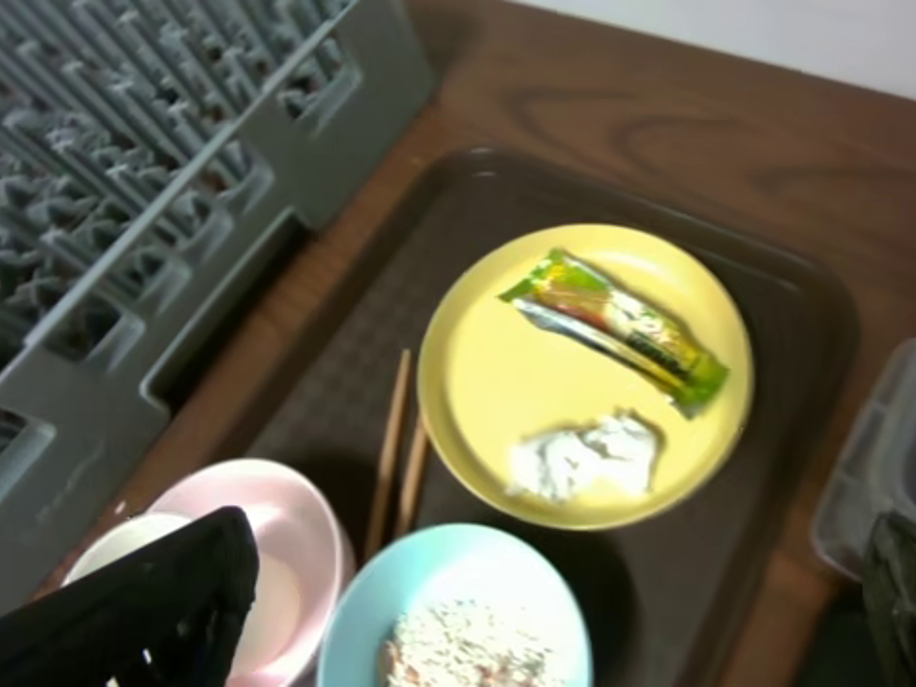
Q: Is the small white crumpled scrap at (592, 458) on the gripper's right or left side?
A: right
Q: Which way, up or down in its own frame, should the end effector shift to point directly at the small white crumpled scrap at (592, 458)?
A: down
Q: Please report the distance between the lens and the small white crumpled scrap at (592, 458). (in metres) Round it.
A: 0.32 metres
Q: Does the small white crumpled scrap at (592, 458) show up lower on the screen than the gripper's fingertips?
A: no
